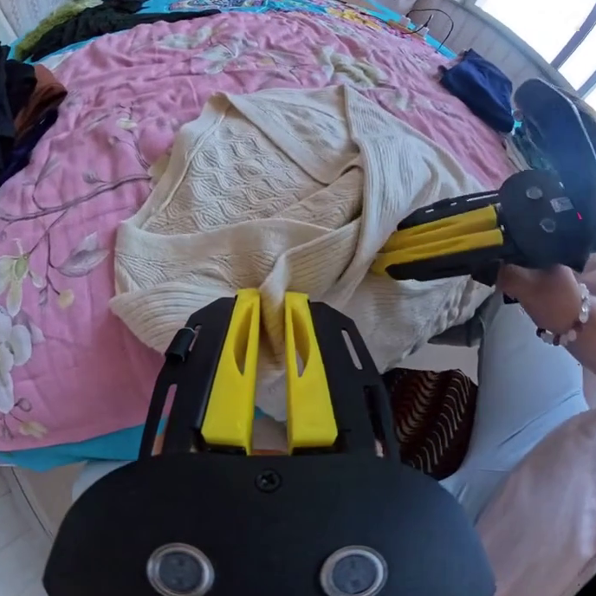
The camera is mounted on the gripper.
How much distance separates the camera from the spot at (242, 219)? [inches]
8.7 inches
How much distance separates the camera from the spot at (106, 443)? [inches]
6.8 inches
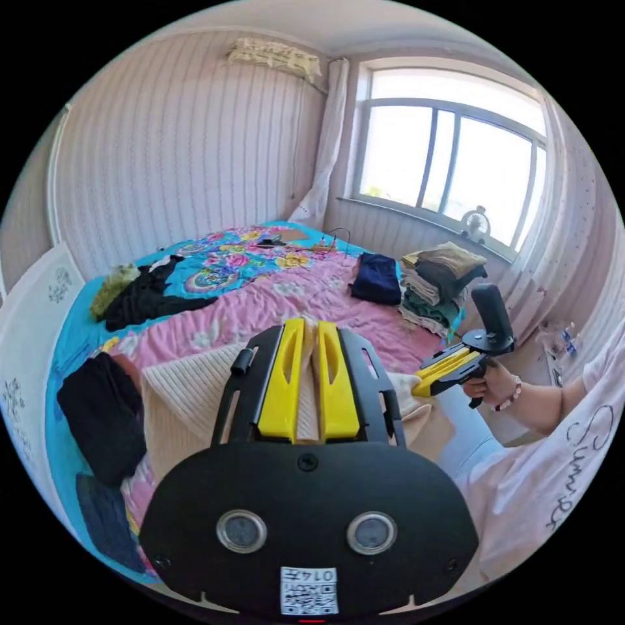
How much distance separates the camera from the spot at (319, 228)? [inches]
87.5 inches
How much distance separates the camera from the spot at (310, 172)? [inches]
74.1 inches
